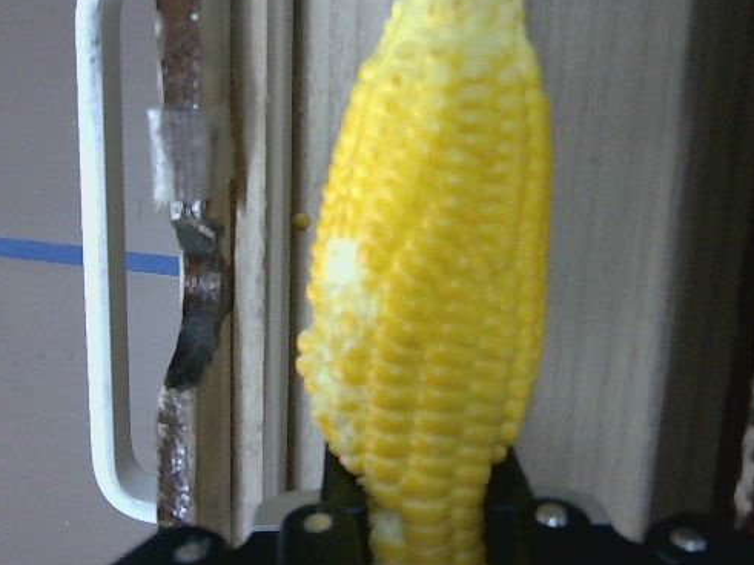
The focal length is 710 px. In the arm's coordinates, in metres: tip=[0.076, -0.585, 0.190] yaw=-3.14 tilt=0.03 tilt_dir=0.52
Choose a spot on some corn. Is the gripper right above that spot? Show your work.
Corn: at (419, 347)
Going straight down, the gripper lands at: (412, 459)
Error right in the picture ≈ 0.000 m
Error up in the picture ≈ 0.038 m
Picture right, in the arm's axes = (cos(yaw), sin(yaw)) = (cos(-3.14), sin(-3.14)) = (-1.000, -0.002)
Picture up, in the arm's axes = (-sin(yaw), cos(yaw)) = (0.002, -1.000)
Move = error right * picture right + error up * picture up = 0.000 * (-1.000, -0.002) + 0.038 * (0.002, -1.000) = (0.000, -0.038) m
New position = tip + move = (0.076, -0.585) + (0.000, -0.038) = (0.076, -0.623) m
Length of the move = sqrt(0.000^2 + (-0.038)^2) = 0.038 m
Lined up (within 0.02 m)? 0.038 >= 0.02, so no
